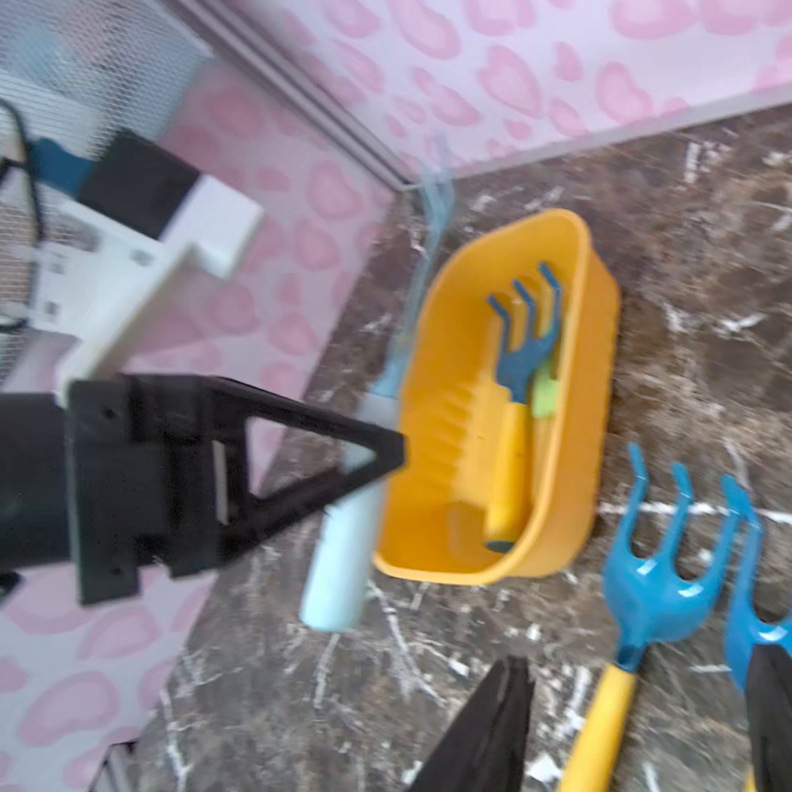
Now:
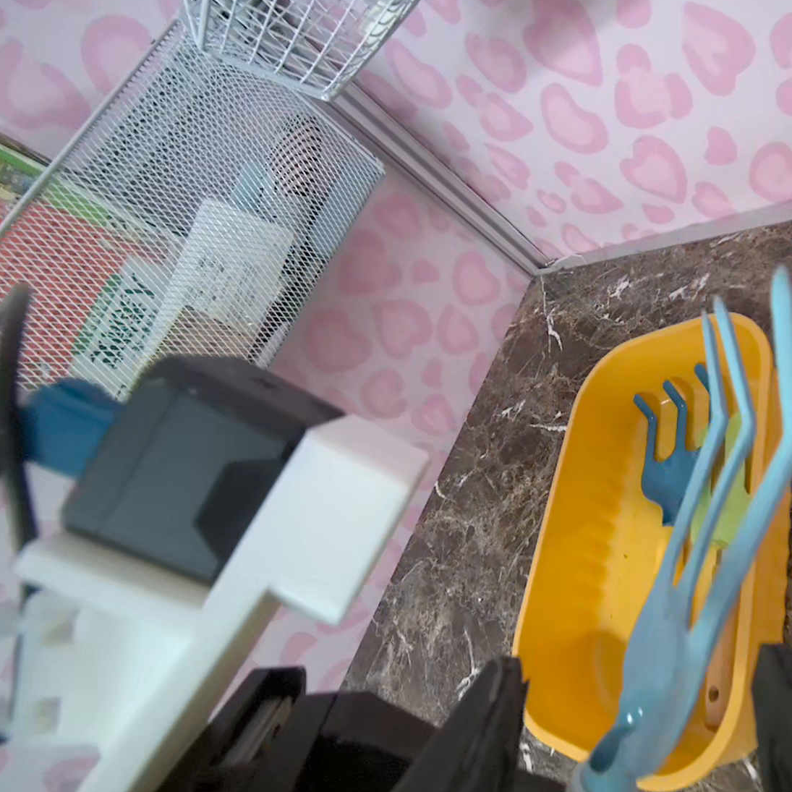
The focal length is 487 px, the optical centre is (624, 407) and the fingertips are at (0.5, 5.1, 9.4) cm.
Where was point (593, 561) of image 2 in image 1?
[449, 442]
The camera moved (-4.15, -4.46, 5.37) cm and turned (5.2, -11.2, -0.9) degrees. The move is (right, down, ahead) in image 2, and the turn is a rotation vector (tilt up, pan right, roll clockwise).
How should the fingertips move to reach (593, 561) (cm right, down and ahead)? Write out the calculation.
Match in image 1: (449, 442)
Lens distortion: small, but non-square pixels can throw off triangulation
Depth by eye ≈ 35.4 cm
Right of the camera ≈ -2.3 cm
Down from the camera ≈ 10.5 cm
From the fingertips = (right, down, depth) - fingertips = (-2.3, 10.5, 35.4) - (0.5, 5.1, 9.4) = (-2.8, 5.4, 26.0) cm
Between the fingers? no
